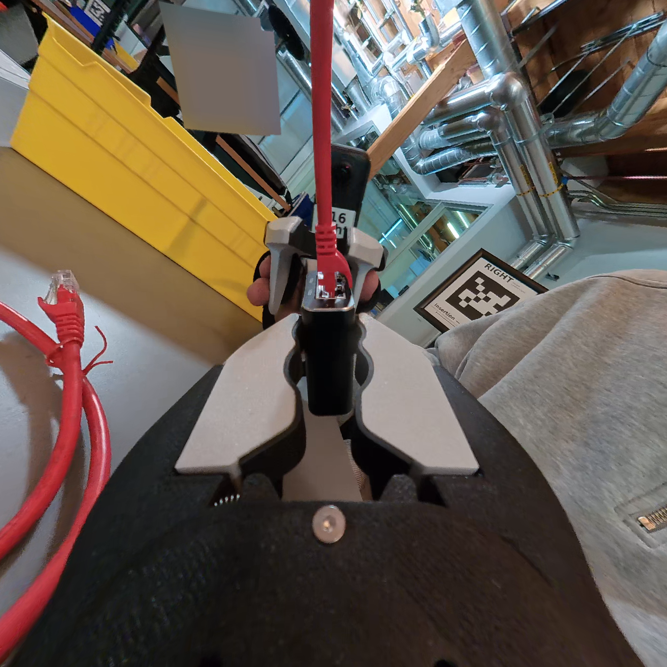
(1) Report the depth value at the black switch near [327, 364].
Solution: Approximately 0.4 feet.
(2) At what distance from the camera does the yellow bin near [126, 162] appear?
Solution: Approximately 0.8 feet.
(3) closest to cam between the grey bench near [144, 379] and pixel [252, 2]?
Solution: The grey bench near [144, 379].
(4) Tell me by how much pixel [376, 39] is farther from the camera than pixel [534, 228].
Solution: Approximately 1.8 feet.
(5) Is pixel [591, 44] nearer the camera than pixel [23, 347], or is it the reverse?
Solution: Pixel [23, 347].
(6) What is the Euclidean distance between the grey bench near [144, 379] and the yellow bin near [126, 162]?
Solution: Approximately 0.7 feet.
(7) Need depth of pixel [576, 434] from the camera.
Solution: Approximately 0.8 feet.
